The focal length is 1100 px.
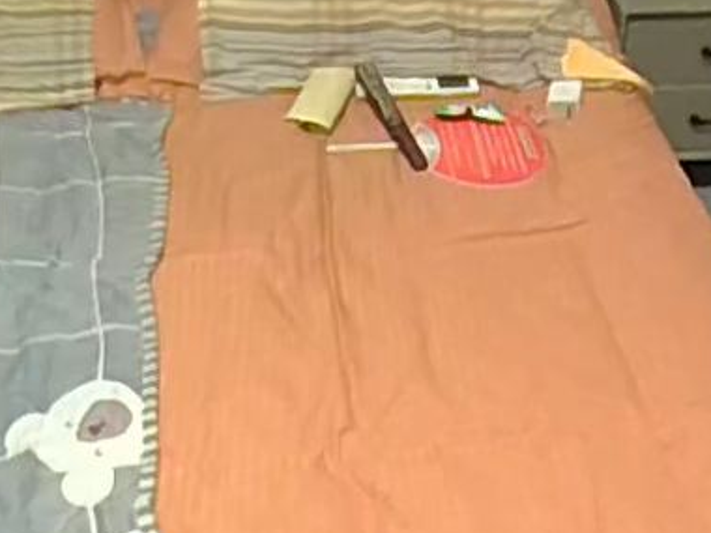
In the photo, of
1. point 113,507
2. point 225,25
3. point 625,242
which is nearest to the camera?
point 113,507

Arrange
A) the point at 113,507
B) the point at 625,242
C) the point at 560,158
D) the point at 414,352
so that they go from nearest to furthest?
the point at 113,507
the point at 414,352
the point at 625,242
the point at 560,158

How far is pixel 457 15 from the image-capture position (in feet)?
6.150

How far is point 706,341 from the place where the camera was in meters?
1.300

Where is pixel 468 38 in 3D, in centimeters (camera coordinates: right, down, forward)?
(19.3, -38.8, 185.9)

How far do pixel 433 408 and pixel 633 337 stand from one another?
27.6cm

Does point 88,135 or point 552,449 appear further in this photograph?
point 88,135

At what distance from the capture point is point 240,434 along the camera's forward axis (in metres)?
1.182

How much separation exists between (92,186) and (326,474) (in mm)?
626

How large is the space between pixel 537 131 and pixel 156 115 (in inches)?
23.35

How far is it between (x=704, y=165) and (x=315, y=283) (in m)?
1.459

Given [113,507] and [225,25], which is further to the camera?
[225,25]

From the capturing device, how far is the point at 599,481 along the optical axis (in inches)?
44.14

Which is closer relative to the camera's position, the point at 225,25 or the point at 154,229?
the point at 154,229

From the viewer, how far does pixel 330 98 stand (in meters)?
1.767

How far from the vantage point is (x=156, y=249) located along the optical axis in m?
1.434

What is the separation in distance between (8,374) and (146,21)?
2.805ft

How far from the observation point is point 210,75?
180.1 cm

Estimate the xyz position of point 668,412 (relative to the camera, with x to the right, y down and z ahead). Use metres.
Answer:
(0.353, 0.164, 1.211)

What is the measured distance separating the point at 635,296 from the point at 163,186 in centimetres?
66.5

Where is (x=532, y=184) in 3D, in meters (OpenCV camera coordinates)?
(0.258, -0.120, 1.589)

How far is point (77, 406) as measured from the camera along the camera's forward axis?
3.958 ft

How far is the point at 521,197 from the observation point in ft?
5.113
